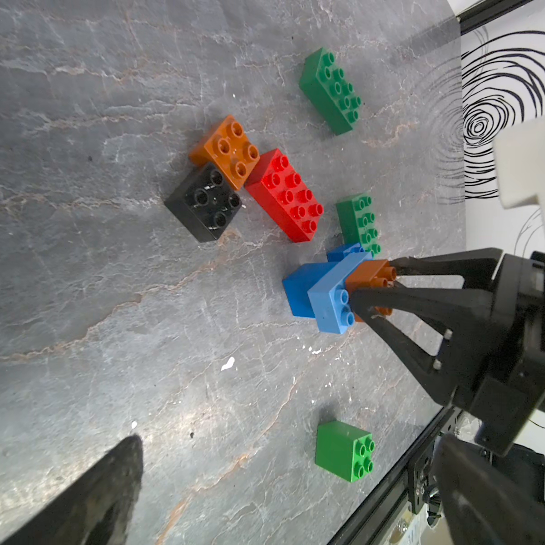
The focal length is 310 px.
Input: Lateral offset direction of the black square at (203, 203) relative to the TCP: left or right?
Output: left
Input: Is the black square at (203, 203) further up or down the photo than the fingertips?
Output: up
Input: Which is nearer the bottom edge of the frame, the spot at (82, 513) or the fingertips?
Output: the spot at (82, 513)
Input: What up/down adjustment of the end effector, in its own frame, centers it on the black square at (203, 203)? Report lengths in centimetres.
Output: 4.4cm up
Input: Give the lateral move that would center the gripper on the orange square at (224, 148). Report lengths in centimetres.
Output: 3.8cm to the left
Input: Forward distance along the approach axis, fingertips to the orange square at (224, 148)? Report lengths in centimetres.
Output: about 13.5cm
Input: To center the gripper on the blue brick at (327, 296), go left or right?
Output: right
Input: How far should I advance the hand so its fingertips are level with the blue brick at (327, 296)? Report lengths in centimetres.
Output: about 11.4cm
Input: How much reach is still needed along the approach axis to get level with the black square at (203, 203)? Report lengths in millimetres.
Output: about 109mm
